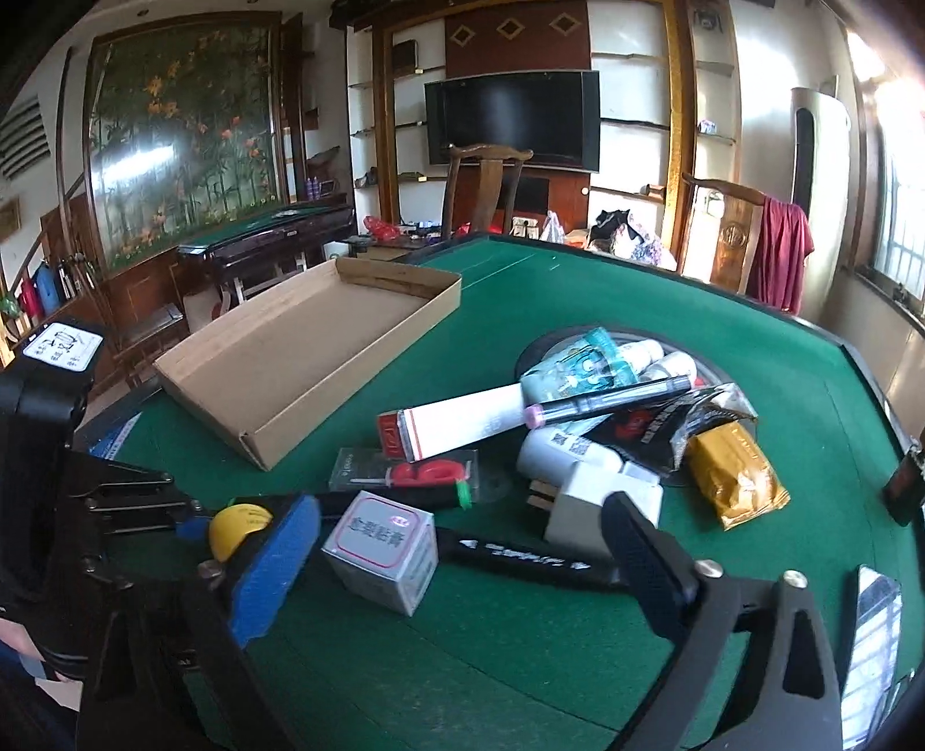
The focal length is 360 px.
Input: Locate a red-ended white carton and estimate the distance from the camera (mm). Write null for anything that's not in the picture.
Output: <455, 422>, 196 millimeters
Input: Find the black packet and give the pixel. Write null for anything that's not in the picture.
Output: <665, 427>
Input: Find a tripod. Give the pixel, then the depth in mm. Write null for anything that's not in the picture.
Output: null
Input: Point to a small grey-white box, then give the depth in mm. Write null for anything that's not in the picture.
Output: <379, 542>, 132 millimeters
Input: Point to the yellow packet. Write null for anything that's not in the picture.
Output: <734, 473>
